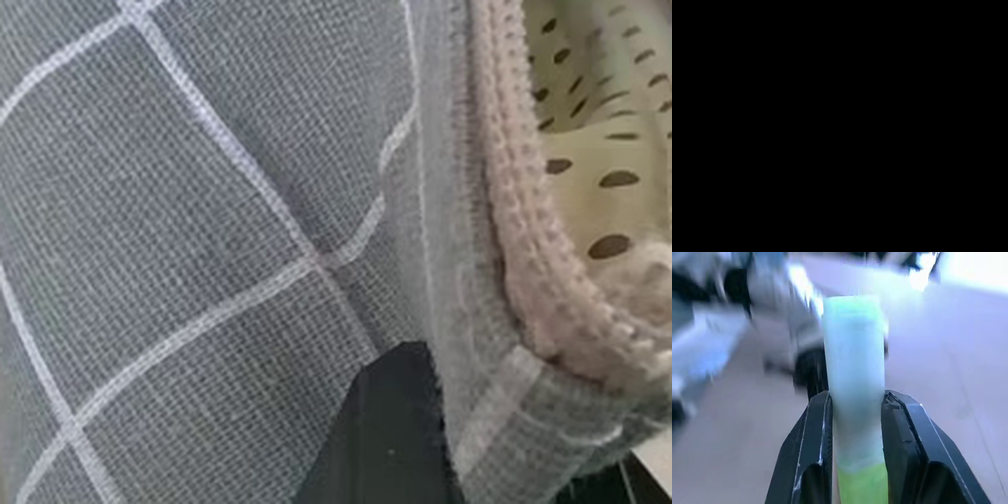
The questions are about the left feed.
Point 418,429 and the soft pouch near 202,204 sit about 5.0 cm from each other.
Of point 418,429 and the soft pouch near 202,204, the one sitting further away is the soft pouch near 202,204.
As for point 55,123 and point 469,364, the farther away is point 55,123.
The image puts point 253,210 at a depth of 10.8 cm.
